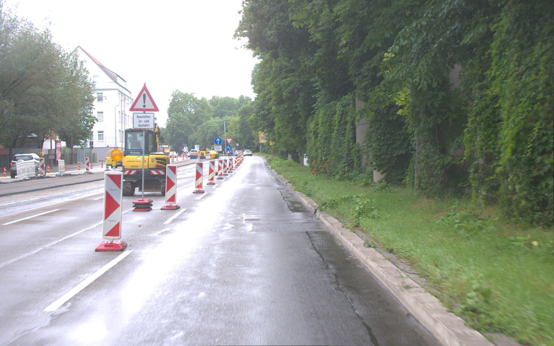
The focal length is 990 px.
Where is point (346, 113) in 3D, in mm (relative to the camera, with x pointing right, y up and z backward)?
(3682, 2870, -51298)

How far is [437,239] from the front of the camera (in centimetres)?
1438

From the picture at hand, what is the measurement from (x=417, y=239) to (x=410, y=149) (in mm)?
20510

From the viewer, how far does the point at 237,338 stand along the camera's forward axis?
330 inches

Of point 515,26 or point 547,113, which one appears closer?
point 547,113

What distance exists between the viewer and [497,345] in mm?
7245

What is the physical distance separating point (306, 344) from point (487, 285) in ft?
7.89

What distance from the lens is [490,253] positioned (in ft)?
39.6

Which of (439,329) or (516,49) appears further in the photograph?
(516,49)

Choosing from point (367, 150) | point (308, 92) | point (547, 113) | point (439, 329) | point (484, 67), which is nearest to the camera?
point (439, 329)

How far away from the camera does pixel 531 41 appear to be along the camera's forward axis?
15.4 m

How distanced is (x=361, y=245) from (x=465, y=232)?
6.36ft

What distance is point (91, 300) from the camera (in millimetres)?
10624

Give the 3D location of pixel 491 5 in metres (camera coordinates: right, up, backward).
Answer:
(3.95, 2.97, -18.03)

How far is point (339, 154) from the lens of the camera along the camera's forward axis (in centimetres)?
4967

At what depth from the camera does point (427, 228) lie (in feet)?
51.9

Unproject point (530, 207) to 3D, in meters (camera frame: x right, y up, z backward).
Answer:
(3.95, -0.58, -15.30)

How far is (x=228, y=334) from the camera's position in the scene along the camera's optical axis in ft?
28.3

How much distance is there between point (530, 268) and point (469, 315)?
1.78 m

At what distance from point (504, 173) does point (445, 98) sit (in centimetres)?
441

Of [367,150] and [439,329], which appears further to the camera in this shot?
[367,150]

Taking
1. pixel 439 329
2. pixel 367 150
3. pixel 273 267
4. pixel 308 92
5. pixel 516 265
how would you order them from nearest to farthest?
pixel 439 329 < pixel 516 265 < pixel 273 267 < pixel 367 150 < pixel 308 92

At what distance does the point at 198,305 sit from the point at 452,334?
317 cm
